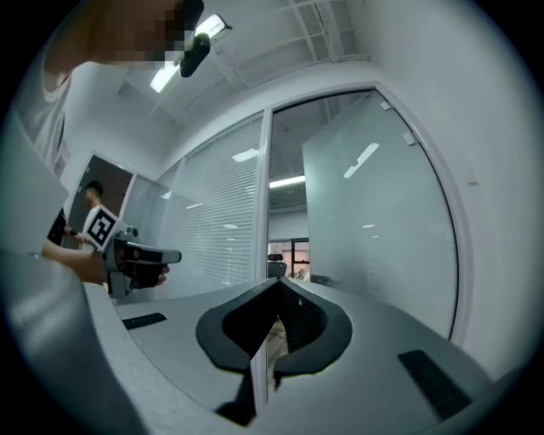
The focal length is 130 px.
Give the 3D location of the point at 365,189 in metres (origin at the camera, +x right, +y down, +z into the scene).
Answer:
(0.509, -0.146, 0.610)

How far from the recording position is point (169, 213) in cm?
110.7

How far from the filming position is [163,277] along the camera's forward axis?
8.12 inches

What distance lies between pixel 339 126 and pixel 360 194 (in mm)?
596

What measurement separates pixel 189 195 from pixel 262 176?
0.741m

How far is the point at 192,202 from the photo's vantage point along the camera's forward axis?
0.977 m

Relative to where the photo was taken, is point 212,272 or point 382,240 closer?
point 382,240

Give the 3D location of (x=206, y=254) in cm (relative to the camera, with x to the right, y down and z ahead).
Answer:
(-44.6, 25.9, 77.5)

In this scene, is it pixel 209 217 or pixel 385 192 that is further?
pixel 209 217

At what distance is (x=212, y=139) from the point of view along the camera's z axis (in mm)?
1140

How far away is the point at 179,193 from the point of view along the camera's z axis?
3.675ft

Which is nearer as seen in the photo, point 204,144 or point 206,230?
point 206,230

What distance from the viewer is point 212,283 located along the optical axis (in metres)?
0.701

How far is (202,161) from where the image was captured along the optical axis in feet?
3.624

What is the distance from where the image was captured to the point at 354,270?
0.536m

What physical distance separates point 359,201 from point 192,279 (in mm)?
1165

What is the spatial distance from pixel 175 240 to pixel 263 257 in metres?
0.869

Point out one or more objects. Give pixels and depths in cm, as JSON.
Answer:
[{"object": "door", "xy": [374, 220], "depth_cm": 54.9}]
